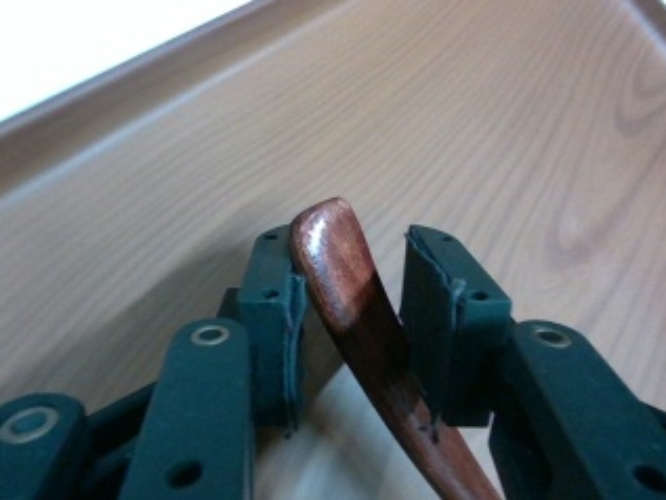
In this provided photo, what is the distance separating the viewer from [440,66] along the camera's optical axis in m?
0.168

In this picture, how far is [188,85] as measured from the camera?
11.3 centimetres

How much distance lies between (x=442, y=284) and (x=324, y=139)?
6.9 cm

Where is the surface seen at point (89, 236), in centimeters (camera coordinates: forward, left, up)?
(9.1, 5.0, 0.3)

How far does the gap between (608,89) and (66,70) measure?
0.232 m

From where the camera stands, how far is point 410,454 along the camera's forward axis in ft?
0.290

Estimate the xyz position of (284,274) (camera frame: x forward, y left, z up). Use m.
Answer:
(0.078, 0.008, -0.004)

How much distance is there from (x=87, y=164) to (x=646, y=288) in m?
0.197

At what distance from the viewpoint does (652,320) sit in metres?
0.176

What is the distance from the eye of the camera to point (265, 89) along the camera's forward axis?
0.126m

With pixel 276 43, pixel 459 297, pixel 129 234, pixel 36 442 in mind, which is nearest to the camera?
pixel 36 442

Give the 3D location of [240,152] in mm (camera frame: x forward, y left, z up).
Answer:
(115, 24, 25)

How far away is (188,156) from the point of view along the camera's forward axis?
10.8 centimetres

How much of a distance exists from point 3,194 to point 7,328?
0.027 meters

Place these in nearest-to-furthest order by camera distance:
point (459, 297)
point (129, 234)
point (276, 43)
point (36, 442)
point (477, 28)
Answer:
1. point (36, 442)
2. point (459, 297)
3. point (129, 234)
4. point (276, 43)
5. point (477, 28)

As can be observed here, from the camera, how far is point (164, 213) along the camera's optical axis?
0.101 m

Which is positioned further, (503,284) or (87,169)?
(503,284)

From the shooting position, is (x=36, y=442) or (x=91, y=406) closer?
(x=36, y=442)

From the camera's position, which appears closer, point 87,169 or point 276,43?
point 87,169

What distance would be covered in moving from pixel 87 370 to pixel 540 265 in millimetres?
139

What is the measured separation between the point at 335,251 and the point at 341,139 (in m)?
0.059

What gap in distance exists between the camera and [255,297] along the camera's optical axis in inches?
2.79

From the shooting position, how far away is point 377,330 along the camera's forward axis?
8.7 cm
